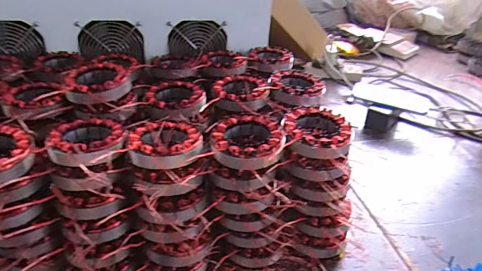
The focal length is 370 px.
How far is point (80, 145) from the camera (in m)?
0.425
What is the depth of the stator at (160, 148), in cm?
44.5
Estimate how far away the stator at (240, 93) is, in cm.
57.9
